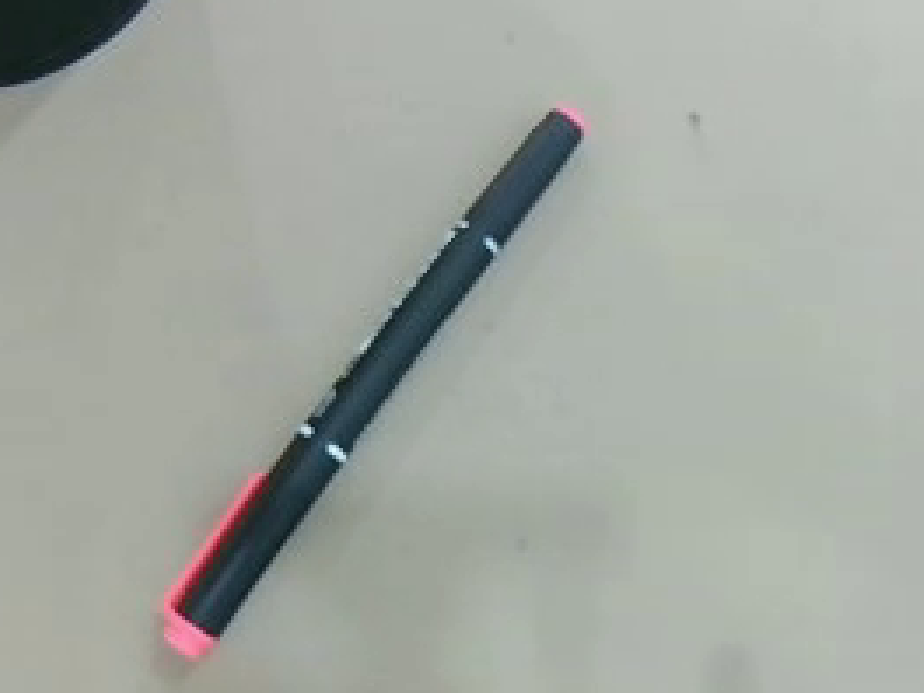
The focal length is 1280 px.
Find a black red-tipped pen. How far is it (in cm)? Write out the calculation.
Location: (372, 376)
Opposite edges: (172, 645), (562, 111)
Size in the image = √((562 − 172)² + (645 − 111)²) = 661 px
Actual size ≈ 13.0 cm
Distance from the camera = focal length × actual size ÷ size in the image = 1280 × 13.0 ÷ 661 = 25.2 cm
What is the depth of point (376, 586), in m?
0.245
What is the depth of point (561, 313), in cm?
25.4
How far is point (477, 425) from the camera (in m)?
0.250
